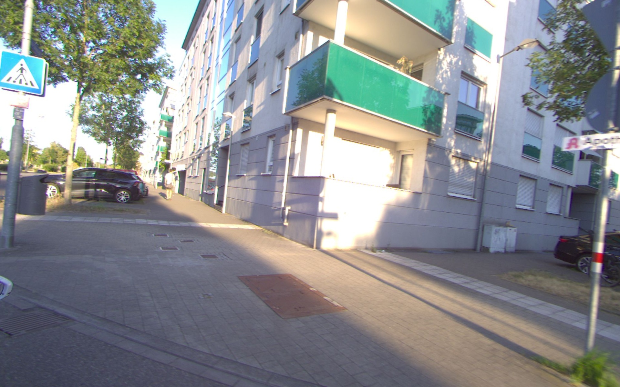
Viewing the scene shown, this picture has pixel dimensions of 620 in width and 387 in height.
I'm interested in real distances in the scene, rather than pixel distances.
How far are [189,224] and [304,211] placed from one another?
4032mm

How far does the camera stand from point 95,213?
10.3 metres

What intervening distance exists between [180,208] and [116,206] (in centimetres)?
288

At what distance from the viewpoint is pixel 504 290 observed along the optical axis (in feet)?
20.5

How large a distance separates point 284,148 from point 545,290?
24.8ft

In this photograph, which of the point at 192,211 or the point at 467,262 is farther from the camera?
the point at 192,211

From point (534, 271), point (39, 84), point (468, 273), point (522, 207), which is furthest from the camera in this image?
point (522, 207)

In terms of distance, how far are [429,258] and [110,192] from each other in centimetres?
1380

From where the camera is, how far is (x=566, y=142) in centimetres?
324

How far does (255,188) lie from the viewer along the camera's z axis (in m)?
12.2

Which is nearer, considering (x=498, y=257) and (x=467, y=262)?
(x=467, y=262)

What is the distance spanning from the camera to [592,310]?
18.7 feet

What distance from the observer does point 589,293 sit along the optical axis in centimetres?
675

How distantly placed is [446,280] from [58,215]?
34.1 ft

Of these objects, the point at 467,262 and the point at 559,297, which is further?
the point at 467,262

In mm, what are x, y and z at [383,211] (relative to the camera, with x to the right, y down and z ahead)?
(2089, 257, 9240)

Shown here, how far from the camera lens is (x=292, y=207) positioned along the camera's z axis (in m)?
9.26

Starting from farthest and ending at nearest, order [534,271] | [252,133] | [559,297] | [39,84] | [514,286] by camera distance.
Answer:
[252,133] → [534,271] → [514,286] → [559,297] → [39,84]

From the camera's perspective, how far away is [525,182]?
14137 mm

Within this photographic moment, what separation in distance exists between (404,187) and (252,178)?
5816 millimetres

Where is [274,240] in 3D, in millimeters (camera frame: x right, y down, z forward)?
(-1048, 1035, 9007)

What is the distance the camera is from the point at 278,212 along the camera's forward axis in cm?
1014

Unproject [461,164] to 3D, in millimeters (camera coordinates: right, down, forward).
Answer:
(5396, -1296, 11424)
